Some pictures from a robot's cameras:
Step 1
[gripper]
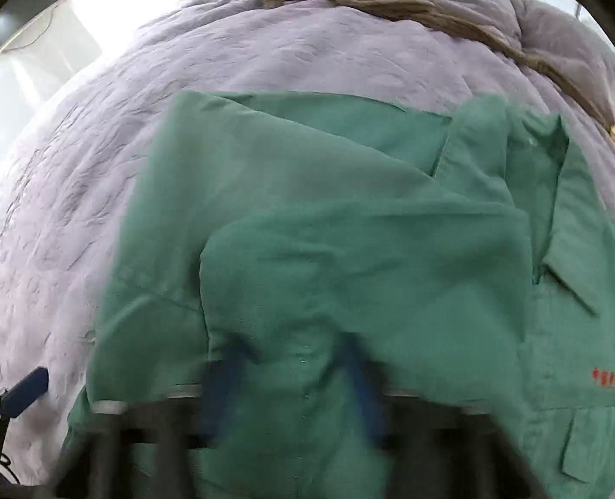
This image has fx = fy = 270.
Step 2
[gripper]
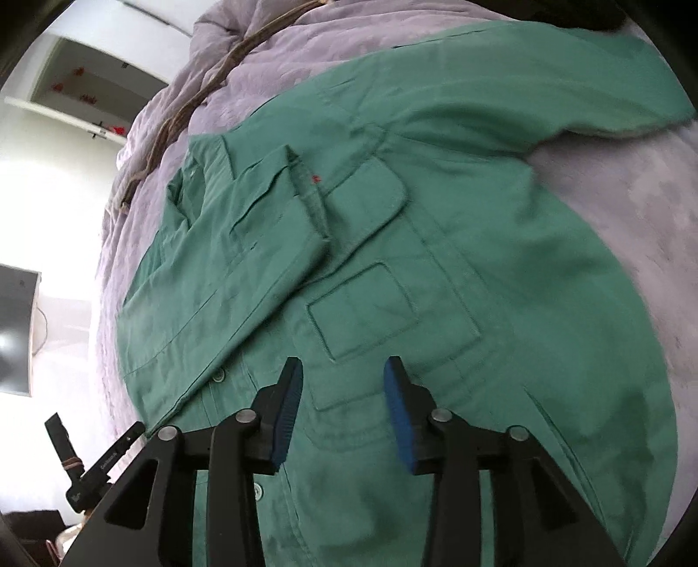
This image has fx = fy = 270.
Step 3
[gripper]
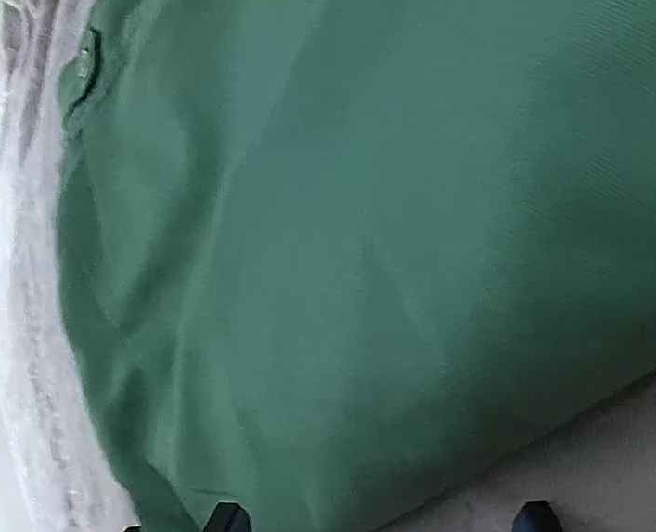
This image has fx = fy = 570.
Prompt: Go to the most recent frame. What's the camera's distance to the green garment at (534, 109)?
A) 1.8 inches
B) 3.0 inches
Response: B) 3.0 inches

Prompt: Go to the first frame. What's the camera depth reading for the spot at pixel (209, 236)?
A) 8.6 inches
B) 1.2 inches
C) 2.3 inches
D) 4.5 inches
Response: D) 4.5 inches

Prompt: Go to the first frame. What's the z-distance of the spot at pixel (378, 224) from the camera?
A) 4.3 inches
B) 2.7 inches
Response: A) 4.3 inches

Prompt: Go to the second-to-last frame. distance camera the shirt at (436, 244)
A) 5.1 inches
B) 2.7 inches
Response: A) 5.1 inches

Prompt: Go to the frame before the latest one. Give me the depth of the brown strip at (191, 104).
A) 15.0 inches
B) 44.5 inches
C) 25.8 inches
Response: A) 15.0 inches

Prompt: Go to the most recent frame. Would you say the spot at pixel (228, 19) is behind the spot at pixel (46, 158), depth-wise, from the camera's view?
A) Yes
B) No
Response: B) No

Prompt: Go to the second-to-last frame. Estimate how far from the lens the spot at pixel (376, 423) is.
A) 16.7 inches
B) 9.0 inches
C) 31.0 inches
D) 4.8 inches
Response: D) 4.8 inches

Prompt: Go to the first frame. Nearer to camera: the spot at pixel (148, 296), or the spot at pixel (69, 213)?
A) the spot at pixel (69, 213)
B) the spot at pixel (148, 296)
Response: B) the spot at pixel (148, 296)

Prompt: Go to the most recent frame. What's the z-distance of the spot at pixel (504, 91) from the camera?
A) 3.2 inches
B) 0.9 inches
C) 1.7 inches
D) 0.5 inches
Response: A) 3.2 inches

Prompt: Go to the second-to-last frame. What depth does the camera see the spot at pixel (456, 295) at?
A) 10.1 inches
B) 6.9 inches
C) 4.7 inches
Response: C) 4.7 inches

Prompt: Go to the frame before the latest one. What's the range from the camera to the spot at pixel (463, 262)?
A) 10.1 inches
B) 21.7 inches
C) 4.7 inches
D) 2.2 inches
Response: C) 4.7 inches

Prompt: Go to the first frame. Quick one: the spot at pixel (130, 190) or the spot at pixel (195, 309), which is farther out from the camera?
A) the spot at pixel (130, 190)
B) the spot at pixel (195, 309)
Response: A) the spot at pixel (130, 190)

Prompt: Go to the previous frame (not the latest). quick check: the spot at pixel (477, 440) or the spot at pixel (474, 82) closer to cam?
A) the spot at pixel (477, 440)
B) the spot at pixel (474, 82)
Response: A) the spot at pixel (477, 440)

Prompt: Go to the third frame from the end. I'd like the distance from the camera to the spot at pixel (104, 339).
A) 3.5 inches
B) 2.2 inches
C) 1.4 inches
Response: A) 3.5 inches

